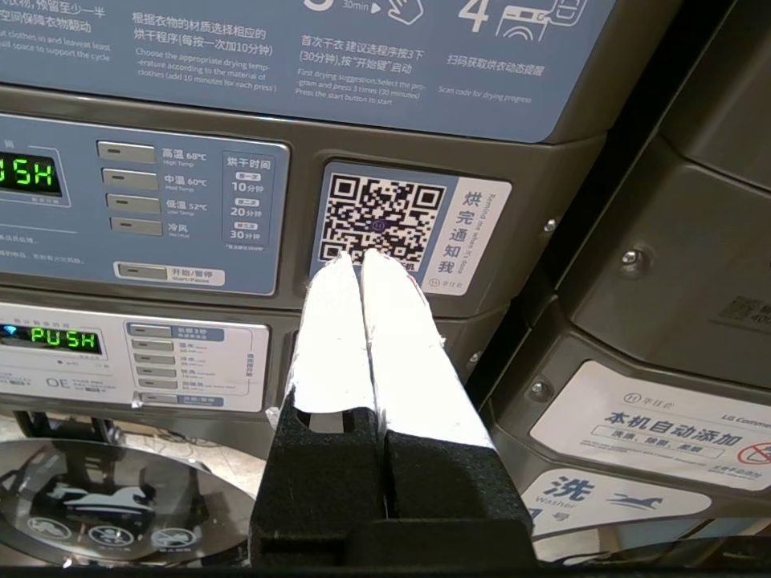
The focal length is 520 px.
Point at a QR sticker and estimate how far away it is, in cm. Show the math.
Pixel: (382, 211)
Opposite edges: (325, 216), (432, 228)
Size in pixels = √((432 − 325)² + (228 − 216)²) = 108 px
Actual size ≈ 6.1 cm
Depth = focal length × actual size / size in pixels = 520 × 6.1 / 108 = 29.4 cm
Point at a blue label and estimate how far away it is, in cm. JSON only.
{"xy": [450, 67], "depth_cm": 23.0}
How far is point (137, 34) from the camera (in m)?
0.21
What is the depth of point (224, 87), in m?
0.23
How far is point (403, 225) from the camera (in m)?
0.29
